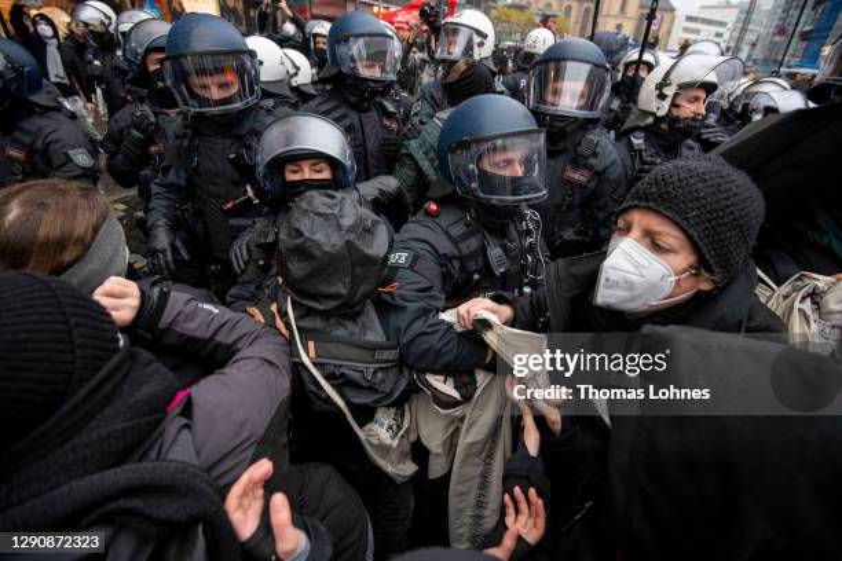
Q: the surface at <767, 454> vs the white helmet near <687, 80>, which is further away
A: the white helmet near <687, 80>
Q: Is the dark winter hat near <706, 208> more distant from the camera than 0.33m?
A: yes
